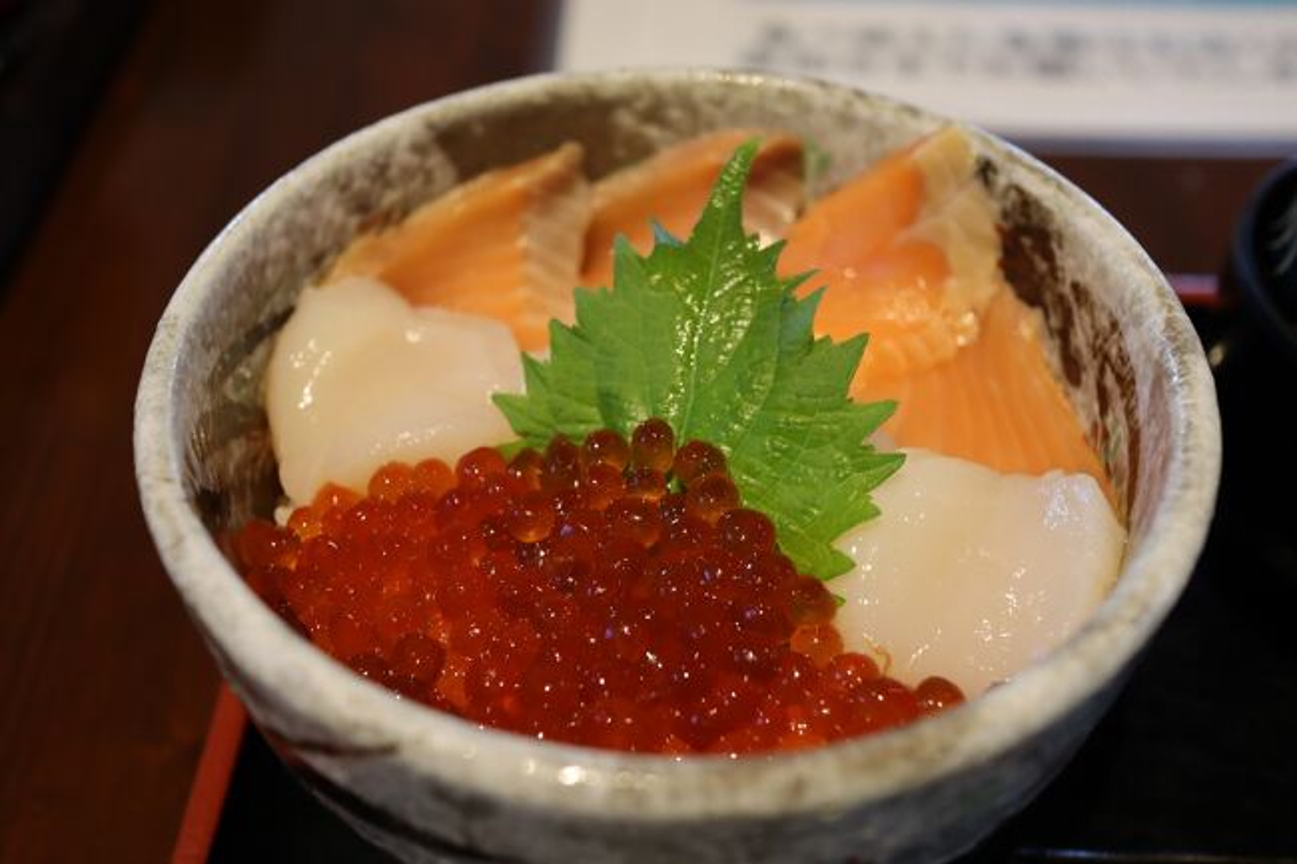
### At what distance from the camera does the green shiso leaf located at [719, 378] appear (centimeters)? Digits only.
29.0

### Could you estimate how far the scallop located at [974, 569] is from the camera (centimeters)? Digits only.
27.2

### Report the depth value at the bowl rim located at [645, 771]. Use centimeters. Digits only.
21.4

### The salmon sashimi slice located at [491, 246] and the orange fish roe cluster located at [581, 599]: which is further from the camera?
salmon sashimi slice

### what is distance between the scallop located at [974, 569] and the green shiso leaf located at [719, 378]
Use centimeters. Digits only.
4.9

